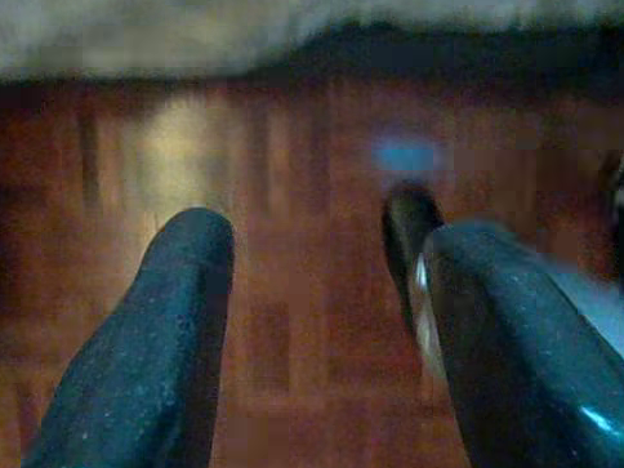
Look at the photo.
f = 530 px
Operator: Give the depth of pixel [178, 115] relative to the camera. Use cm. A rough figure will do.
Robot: 64 cm.
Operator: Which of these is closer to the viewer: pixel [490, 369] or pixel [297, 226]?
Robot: Pixel [490, 369].
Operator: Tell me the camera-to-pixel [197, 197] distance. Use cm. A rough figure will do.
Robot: 66 cm.
